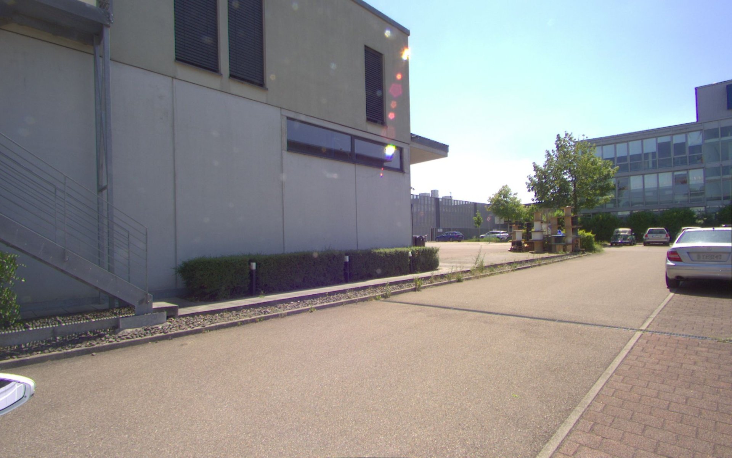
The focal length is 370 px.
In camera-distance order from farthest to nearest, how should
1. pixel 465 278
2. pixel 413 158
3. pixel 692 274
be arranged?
pixel 413 158
pixel 465 278
pixel 692 274

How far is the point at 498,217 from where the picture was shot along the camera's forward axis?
46.5 m

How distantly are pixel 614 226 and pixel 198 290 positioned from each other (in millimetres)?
41117

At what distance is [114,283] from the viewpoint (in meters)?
5.70

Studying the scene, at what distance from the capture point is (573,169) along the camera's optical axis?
37.5 meters

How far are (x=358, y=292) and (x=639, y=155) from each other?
5004cm

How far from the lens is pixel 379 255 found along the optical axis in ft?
37.9

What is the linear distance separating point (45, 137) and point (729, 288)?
50.3 feet

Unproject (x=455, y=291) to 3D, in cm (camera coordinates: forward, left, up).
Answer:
(1017, -243, -143)

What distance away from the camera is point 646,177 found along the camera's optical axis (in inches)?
1550

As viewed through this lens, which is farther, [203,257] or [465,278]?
[465,278]

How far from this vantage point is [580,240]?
24.4 meters

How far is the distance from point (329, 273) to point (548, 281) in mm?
6773

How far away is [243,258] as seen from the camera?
843 cm

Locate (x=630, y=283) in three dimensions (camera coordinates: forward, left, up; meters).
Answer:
(10.60, -7.46, -1.28)

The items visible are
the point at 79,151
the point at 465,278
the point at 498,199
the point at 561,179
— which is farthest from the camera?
the point at 498,199

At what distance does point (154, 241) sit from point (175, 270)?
2.54 feet

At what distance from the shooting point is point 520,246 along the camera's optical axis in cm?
2580

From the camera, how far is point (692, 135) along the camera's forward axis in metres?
37.2

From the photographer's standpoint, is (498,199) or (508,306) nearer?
(508,306)

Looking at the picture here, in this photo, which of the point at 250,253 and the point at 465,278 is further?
the point at 465,278

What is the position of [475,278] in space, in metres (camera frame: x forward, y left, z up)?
(12.75, -3.74, -1.40)

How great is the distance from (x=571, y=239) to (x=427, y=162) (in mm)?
12249
